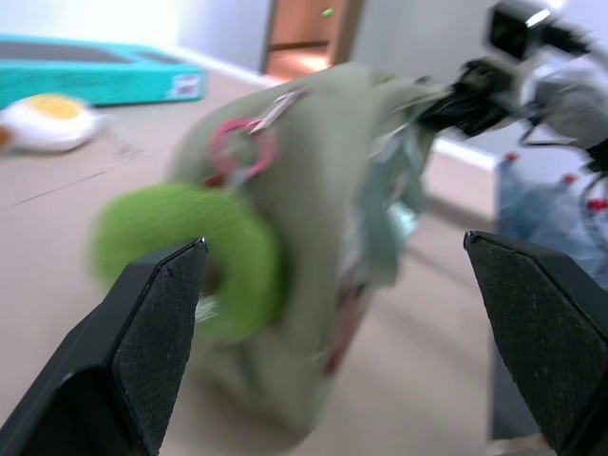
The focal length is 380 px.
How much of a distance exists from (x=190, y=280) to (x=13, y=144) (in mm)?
374

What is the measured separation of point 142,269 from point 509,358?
0.265 ft

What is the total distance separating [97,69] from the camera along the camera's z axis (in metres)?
0.45

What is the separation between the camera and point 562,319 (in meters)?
0.07

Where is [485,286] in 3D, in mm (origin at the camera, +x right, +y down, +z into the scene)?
(45, 14, 92)

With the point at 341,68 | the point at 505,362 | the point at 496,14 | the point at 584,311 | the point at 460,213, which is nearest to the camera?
the point at 584,311

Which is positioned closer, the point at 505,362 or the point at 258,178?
the point at 505,362

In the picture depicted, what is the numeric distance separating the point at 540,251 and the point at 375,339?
20.7 cm

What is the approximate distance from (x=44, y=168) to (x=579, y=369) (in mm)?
419

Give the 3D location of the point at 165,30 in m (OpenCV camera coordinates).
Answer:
(-0.320, -0.453, 0.850)

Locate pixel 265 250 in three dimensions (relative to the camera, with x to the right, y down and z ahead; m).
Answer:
(-0.014, 0.008, 0.131)

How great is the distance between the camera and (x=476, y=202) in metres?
0.52

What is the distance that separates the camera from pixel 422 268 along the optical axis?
362 millimetres

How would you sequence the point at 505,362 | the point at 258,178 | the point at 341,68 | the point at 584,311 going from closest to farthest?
the point at 584,311 < the point at 505,362 < the point at 258,178 < the point at 341,68

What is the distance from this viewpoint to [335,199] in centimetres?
13.1

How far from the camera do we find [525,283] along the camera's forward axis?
2.99 inches

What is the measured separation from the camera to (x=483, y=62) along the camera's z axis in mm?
324

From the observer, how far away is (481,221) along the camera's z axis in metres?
0.47

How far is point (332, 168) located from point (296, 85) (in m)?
0.05

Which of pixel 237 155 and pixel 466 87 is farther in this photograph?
pixel 466 87

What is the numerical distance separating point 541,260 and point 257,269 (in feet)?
0.28

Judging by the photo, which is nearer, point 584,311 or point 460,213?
point 584,311

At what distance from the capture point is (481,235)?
0.320ft
